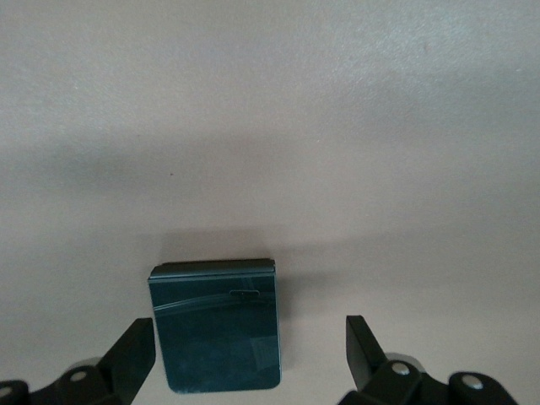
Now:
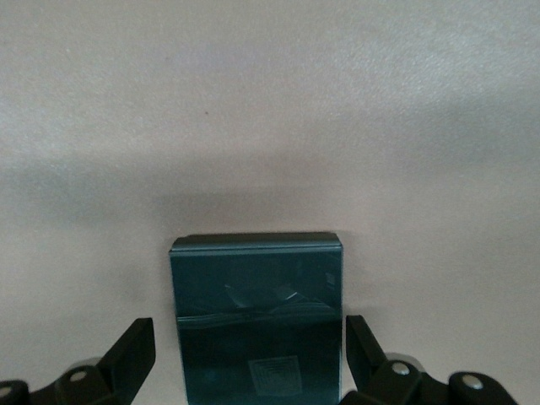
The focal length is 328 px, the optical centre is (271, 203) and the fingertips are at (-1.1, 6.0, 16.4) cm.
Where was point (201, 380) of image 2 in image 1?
[177, 370]
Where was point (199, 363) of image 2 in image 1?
[175, 356]
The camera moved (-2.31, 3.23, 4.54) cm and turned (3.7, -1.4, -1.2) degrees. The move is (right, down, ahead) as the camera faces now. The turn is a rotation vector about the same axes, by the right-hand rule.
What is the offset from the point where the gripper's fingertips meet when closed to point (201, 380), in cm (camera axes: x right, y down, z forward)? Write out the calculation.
In image 1: (177, 370)
Lens distortion: small
Corrected for the turn = (177, 370) rotated by (-3.7, 1.4, 1.2) degrees = (179, 394)
Disparity in x = 179 - 201 = -22 px
Pixels from centre = 179 - 271 = -92 px
Depth = (focal length * move right - pixels from centre * move ahead) / disparity = (328 * (-2.31) - (-92) * 4.54) / (-22) = (-757.68 - (-417.68)) / (-22) = -340 / (-22) = 15.5 cm
Right of the camera ~ -3.4 cm
Down from the camera ~ 8.5 cm
Offset = (right, down, depth) - fingertips = (-3.4, 8.5, 15.5) - (-1.1, 6.0, 16.4) = (-2.3, 2.5, -0.9) cm
Between the fingers? no
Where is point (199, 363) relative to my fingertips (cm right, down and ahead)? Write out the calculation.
In image 1: (175, 356)
Lens distortion: small
Corrected for the turn = (175, 356) rotated by (-3.7, 1.4, 1.2) degrees = (177, 379)
Disparity in x = 177 - 199 = -22 px
Pixels from centre = 177 - 271 = -94 px
Depth = (focal length * move right - pixels from centre * move ahead) / disparity = (328 * (-2.31) - (-94) * 4.54) / (-22) = (-757.68 - (-426.76)) / (-22) = -330.92 / (-22) = 15.0 cm
Right of the camera = (x - centre x) * depth / focal length = (199 - 271) * 15.0 / 328 = -3.3 cm
Down from the camera = (y - centre y) * depth / focal length = (363 - 203) * 15.0 / 328 = 7.3 cm
Offset = (right, down, depth) - fingertips = (-3.3, 7.3, 15.0) - (-1.1, 6.0, 16.4) = (-2.2, 1.3, -1.4) cm
Between the fingers? maybe
